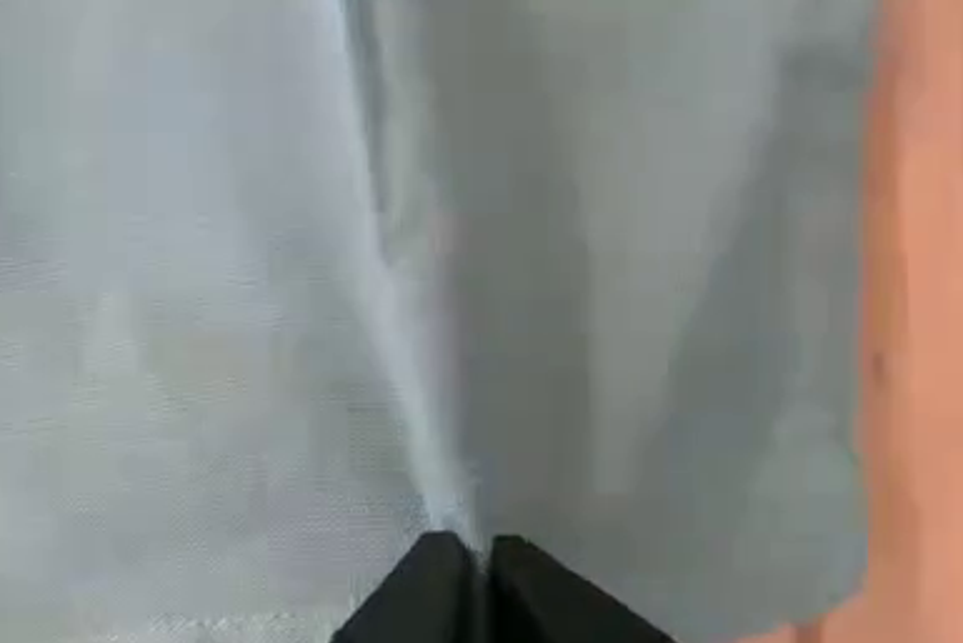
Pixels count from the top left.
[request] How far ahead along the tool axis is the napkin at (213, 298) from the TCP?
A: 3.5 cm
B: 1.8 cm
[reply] A: 3.5 cm
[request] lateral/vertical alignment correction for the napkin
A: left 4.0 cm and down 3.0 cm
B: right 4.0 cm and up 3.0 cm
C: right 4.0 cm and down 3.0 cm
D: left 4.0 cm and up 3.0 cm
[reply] D: left 4.0 cm and up 3.0 cm
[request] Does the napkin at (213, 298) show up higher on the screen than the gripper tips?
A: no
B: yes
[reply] B: yes
